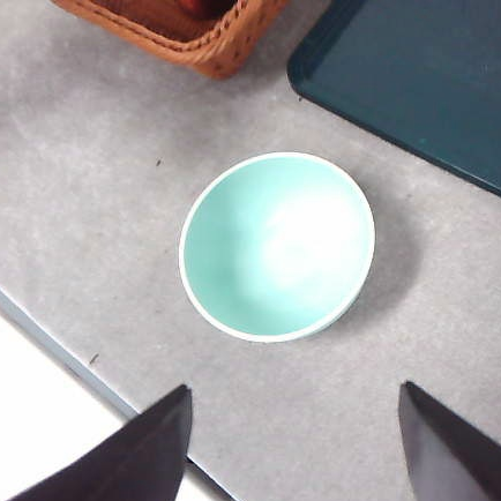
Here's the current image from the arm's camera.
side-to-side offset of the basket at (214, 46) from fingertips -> 5.6 cm to the left
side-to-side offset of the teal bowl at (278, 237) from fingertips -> 1.2 cm to the left
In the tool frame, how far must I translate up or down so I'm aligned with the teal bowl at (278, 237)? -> 3.7 cm down
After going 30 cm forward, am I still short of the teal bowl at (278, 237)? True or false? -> false
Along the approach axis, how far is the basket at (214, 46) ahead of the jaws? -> 29.0 cm
